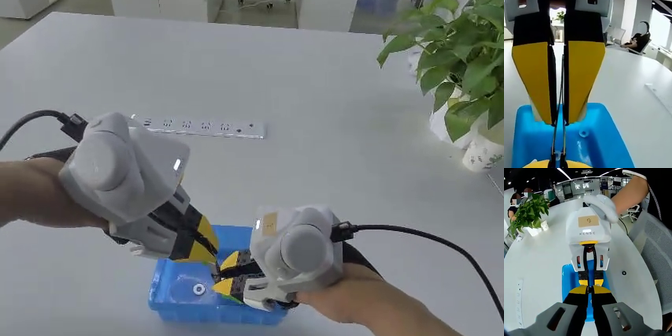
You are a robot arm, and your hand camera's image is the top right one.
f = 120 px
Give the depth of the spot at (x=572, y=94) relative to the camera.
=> 6.4 cm
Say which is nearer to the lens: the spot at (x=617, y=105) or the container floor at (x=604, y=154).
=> the container floor at (x=604, y=154)
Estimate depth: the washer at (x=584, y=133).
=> 18.2 cm
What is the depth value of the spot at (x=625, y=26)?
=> 365.0 cm
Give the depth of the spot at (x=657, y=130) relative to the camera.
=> 23.3 cm
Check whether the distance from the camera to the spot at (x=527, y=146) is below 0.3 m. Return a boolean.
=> true
